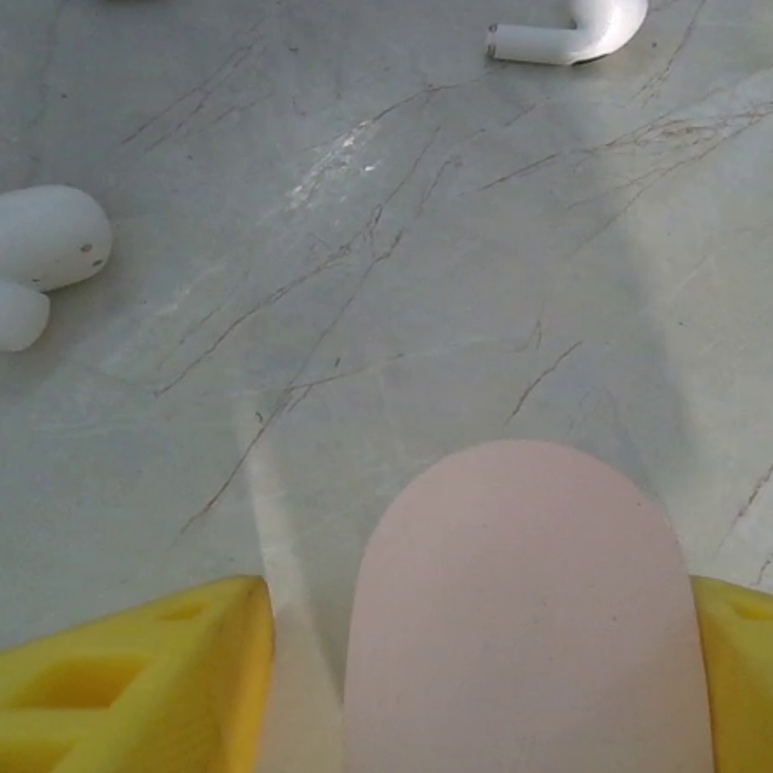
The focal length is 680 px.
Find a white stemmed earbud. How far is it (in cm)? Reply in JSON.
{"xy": [605, 19], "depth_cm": 13.2}
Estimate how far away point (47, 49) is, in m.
0.128
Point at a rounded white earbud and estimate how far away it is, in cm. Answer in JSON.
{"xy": [23, 244], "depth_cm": 9.9}
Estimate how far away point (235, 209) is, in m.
0.119
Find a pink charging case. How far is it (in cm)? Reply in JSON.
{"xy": [523, 617], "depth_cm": 7.4}
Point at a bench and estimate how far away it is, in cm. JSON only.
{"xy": [749, 285], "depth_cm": 12.3}
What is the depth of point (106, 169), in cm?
12.0
